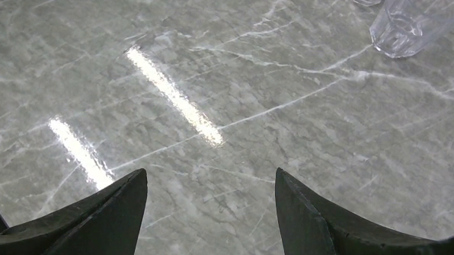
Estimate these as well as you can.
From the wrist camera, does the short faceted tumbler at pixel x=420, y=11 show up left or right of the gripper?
Right, that's it.
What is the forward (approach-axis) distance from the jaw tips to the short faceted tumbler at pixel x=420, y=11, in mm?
Approximately 283 millimetres.
